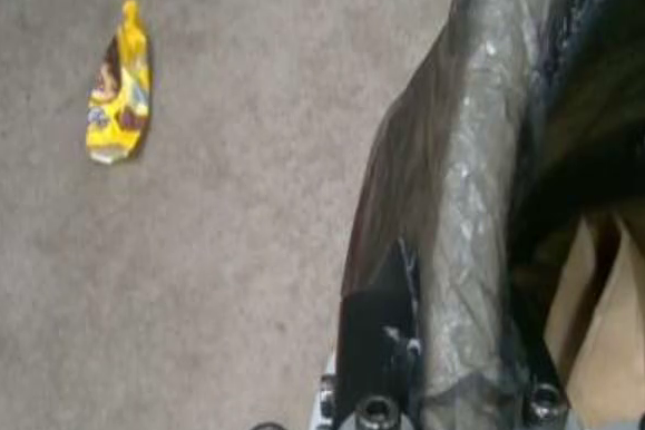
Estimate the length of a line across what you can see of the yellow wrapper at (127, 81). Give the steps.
Actual size ≈ 6.6 cm
Edge pixels: (96, 79), (150, 84)
Size in pixels = sqrt((150 - 96)^2 + (84 - 79)^2) = 54 px
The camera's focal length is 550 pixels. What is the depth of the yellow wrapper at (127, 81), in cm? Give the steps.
Distance = focal length * actual size / size in pixels = 550 * 6.6 / 54 = 67.2 cm
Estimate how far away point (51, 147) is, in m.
0.695
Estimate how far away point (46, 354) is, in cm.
56.5
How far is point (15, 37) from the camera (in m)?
0.797
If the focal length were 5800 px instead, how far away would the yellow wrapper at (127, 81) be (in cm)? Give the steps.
Distance = focal length * actual size / size in pixels = 5800 * 6.6 / 54 = 708.9 cm
